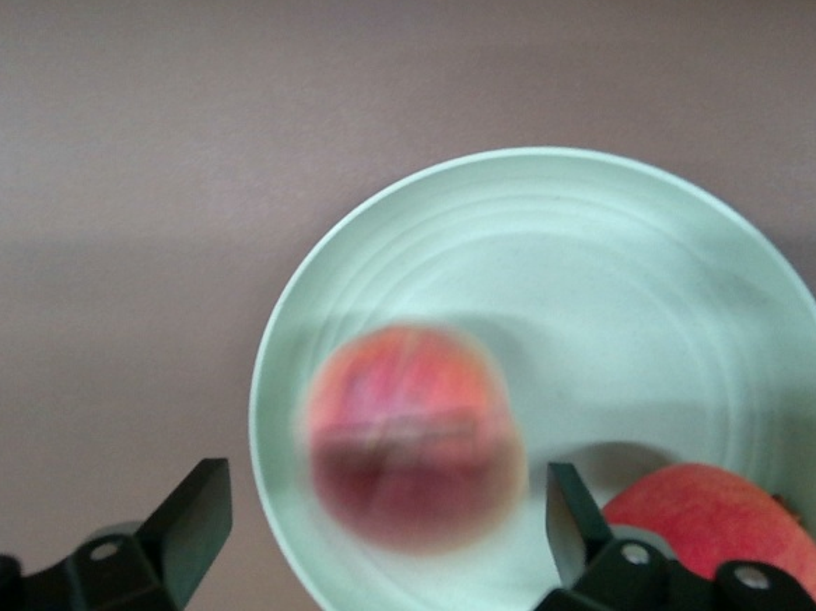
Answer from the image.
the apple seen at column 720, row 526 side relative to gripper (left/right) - right
